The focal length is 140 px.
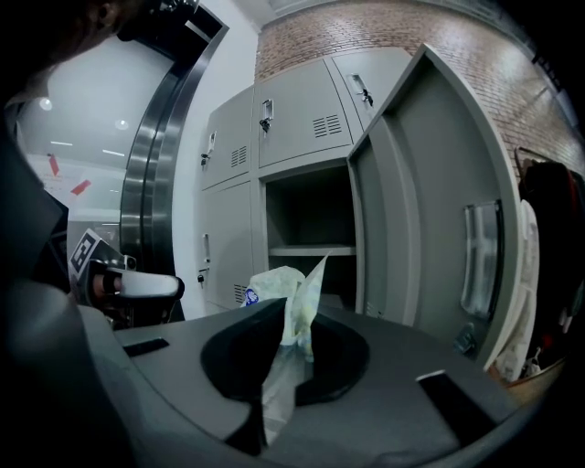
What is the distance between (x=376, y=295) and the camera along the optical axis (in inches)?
8.81

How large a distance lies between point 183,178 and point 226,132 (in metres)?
0.26

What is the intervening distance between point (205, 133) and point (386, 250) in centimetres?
83.1

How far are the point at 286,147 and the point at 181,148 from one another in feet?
1.61

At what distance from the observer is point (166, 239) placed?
1.321ft

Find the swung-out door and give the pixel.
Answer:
[430, 182]

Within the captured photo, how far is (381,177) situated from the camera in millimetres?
177

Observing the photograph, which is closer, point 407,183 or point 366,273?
point 407,183

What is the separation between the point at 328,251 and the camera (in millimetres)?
351

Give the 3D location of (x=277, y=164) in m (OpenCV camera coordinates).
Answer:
(-0.037, -0.188, 0.354)

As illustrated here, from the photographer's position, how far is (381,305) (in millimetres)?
200

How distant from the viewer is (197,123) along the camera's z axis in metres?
0.50

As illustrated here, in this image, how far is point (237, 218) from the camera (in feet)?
1.35

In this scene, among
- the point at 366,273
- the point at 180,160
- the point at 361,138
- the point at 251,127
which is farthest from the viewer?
the point at 180,160

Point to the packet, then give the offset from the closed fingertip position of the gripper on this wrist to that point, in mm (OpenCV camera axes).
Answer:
(273,285), offset (-11, 3, 34)

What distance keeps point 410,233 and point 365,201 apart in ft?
0.46

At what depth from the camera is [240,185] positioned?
0.41 metres

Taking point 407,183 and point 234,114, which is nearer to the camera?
point 407,183

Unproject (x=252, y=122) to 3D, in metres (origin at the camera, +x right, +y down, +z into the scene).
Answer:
(-0.131, -0.381, 0.395)
